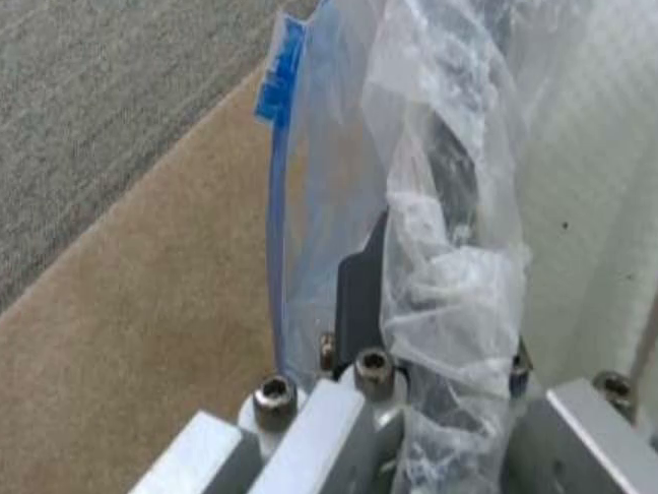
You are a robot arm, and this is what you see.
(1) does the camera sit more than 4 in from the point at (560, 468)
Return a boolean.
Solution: false
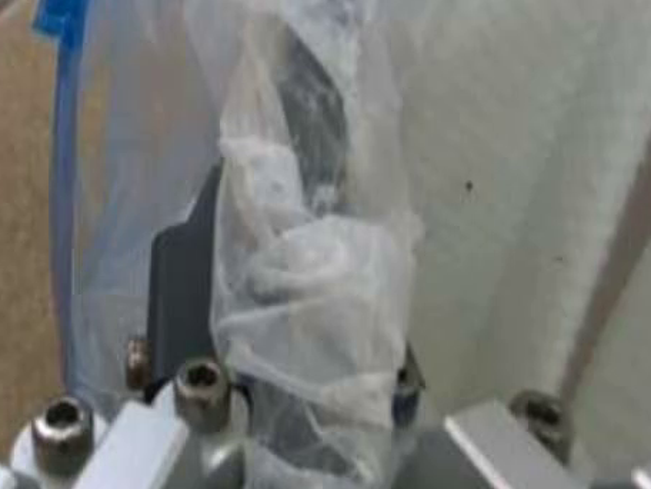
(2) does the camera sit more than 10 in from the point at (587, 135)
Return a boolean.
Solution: false
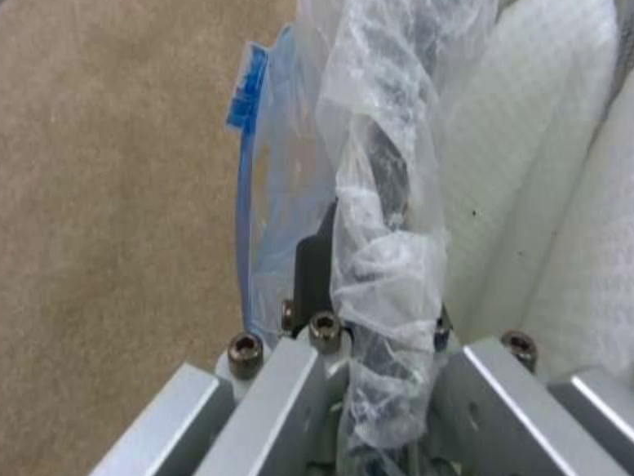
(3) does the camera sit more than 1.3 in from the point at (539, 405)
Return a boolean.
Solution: true
